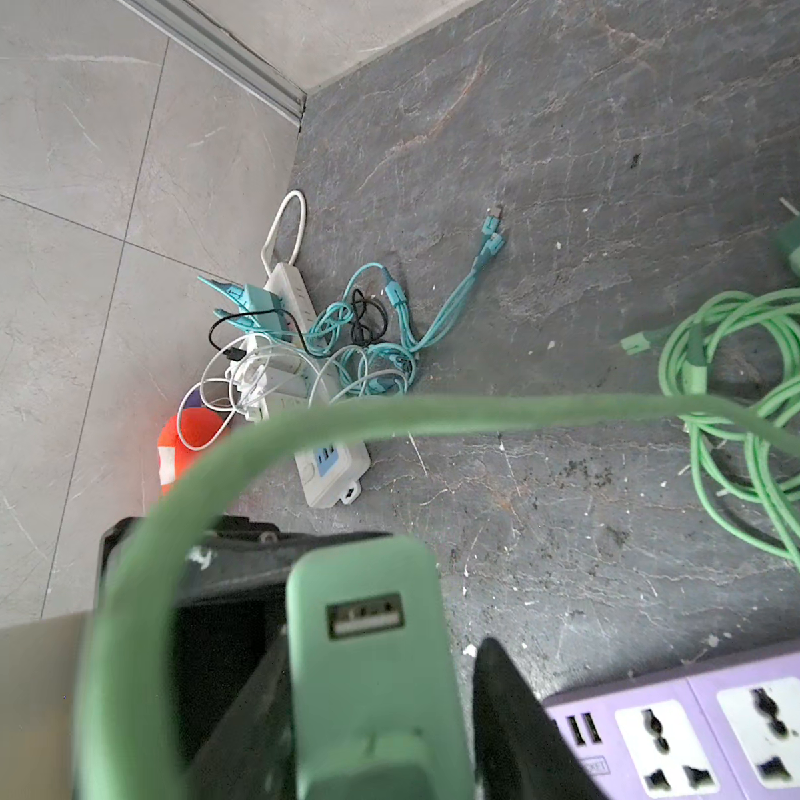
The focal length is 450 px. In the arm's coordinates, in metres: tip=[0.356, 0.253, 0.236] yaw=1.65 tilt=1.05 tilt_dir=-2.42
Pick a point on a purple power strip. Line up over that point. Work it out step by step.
Purple power strip: pixel (758, 723)
Spot straight below the gripper: (676, 587)
Error right in the picture ≈ 0.029 m
Error up in the picture ≈ -0.047 m
Picture right, in the arm's axes = (cos(yaw), sin(yaw)) = (cos(1.65), sin(1.65)) = (-0.079, 0.997)
Picture up, in the arm's axes = (-sin(yaw), cos(yaw)) = (-0.997, -0.079)
Move = error right * picture right + error up * picture up = 0.029 * (-0.079, 0.997) + (-0.047) * (-0.997, -0.079) = (0.045, 0.033) m
Target = tip + move = (0.356, 0.253) + (0.045, 0.033) = (0.401, 0.286) m
Distance to move = sqrt(0.045^2 + 0.033^2) = 0.056 m
Lined up already (within 0.02 m)? 0.056 >= 0.02, so no
